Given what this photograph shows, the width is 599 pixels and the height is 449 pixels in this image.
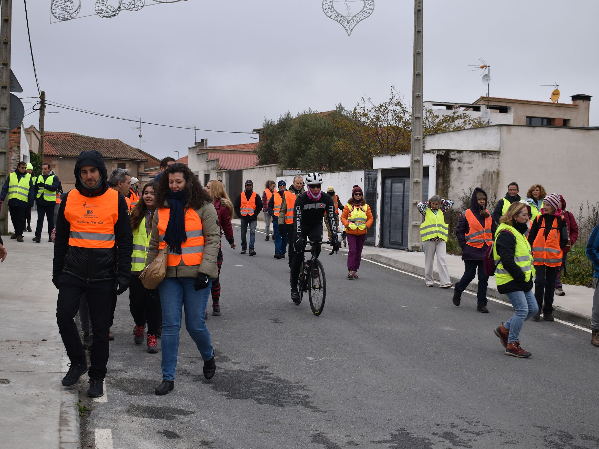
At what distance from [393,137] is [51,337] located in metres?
28.7

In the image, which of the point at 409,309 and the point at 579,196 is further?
the point at 579,196

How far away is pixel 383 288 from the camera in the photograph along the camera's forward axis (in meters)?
12.1

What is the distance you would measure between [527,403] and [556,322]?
4280mm

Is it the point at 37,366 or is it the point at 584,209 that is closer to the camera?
the point at 37,366

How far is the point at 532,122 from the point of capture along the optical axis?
49492mm

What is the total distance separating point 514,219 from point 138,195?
509 cm

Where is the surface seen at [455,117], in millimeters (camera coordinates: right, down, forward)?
(8455, -5795, 35194)

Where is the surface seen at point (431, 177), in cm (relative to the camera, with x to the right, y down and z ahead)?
(403, -143, 1986)

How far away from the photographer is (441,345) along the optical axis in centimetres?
771

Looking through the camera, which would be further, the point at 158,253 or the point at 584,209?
the point at 584,209

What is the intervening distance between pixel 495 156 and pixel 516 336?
1488 cm

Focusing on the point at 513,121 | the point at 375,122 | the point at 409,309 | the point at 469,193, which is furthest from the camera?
the point at 513,121

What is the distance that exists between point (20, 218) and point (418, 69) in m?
11.1

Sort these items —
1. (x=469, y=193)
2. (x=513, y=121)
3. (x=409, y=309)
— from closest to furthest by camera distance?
(x=409, y=309) → (x=469, y=193) → (x=513, y=121)

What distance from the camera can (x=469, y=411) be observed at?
536cm

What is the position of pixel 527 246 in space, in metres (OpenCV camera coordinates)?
(2.61, 0.25, 7.43)

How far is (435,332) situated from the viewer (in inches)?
331

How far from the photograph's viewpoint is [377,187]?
2223 centimetres

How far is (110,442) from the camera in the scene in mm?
4434

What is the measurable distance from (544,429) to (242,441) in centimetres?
234

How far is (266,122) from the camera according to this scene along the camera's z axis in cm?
5506

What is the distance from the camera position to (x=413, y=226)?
18.4 m
